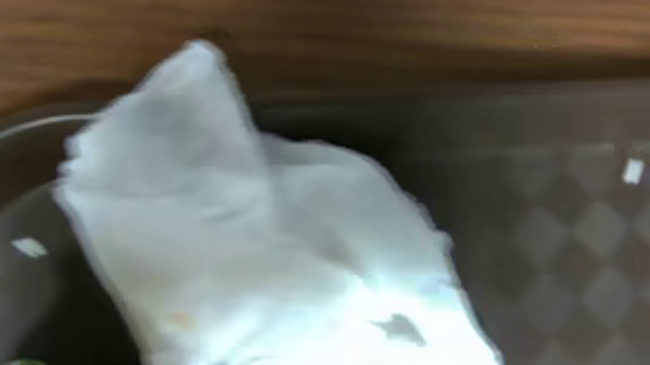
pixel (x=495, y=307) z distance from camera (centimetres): 18.1
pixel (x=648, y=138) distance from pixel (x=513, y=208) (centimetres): 4.3
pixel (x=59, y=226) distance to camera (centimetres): 17.0
